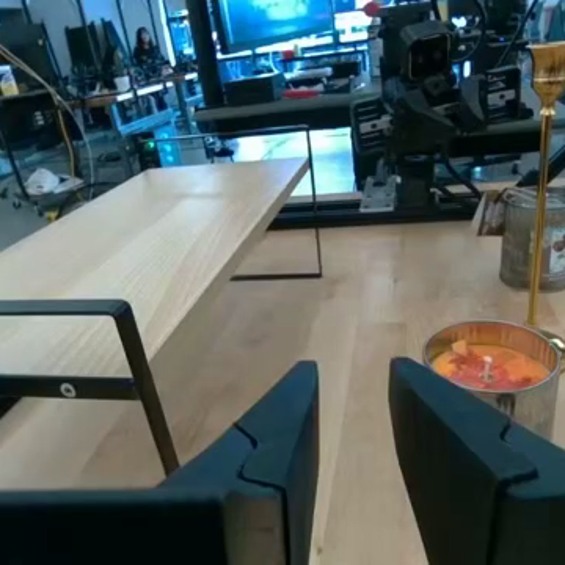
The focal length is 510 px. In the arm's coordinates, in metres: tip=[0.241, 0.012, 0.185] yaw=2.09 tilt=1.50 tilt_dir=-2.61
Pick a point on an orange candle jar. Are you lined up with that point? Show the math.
Orange candle jar: pixel (492, 355)
Going straight down, the gripper lands: below the image
Gap right in the image ≈ 0.093 m
Gap up in the image ≈ 0.177 m
Image right, in the arm's axes = (cos(yaw), sin(yaw)) = (cos(2.09), sin(2.09)) = (-0.496, 0.868)
Image up, in the arm's axes = (-sin(yaw), cos(yaw)) = (-0.868, -0.496)
Move = gap right × image right + gap up × image up = 0.093 × (-0.496, 0.868) + 0.177 × (-0.868, -0.496) = (-0.200, -0.007) m
Target = tip + move = (0.241, 0.012) + (-0.200, -0.007) = (0.041, 0.005) m
Length of the move = √((-0.200)² + (-0.007)²) = 0.200 m
Lined up (within 0.02 m)? 0.200 ≥ 0.02, so no
